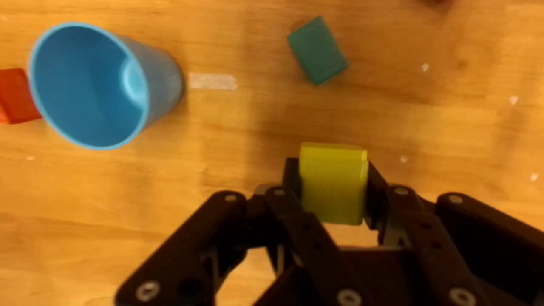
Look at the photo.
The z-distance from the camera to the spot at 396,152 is 26.5 cm.
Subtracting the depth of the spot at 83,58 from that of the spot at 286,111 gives 5.1 cm.
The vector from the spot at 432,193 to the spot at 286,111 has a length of 14.5 cm.
